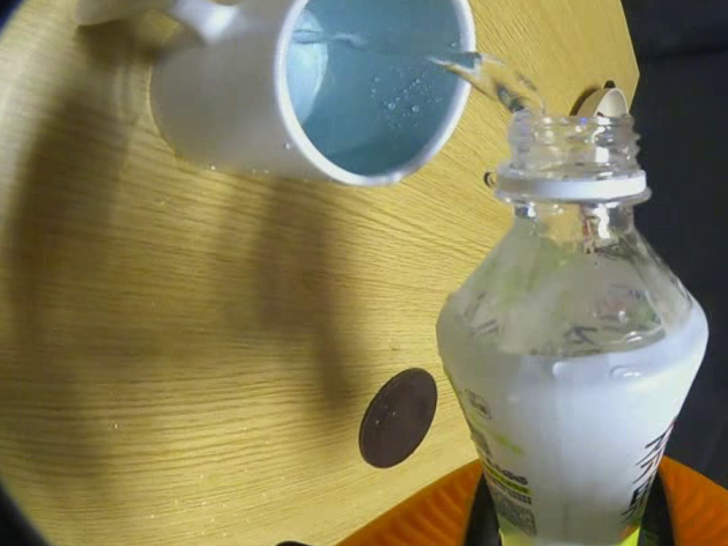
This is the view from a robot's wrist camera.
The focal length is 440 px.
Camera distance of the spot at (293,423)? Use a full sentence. The camera is separated from the spot at (293,423) by 10.7 inches.
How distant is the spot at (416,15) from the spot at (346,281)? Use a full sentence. distance from the spot at (346,281) to the spot at (416,15) is roughly 7.3 inches
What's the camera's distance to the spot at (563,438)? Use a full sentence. The camera sees the spot at (563,438) at a depth of 2.9 inches.
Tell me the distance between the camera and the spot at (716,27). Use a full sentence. The depth of the spot at (716,27) is 21.1 inches.
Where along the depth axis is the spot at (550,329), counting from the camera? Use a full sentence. From the viewpoint of this photo, the spot at (550,329) is 2.8 inches away.
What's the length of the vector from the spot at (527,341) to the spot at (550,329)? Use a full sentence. The spot at (527,341) and the spot at (550,329) are 0.2 inches apart.
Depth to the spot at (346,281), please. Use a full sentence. The distance from the camera to the spot at (346,281) comes out to 11.0 inches.
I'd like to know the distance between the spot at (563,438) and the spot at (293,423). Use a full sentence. The 3D distance between the spot at (563,438) and the spot at (293,423) comes to 9.0 inches.
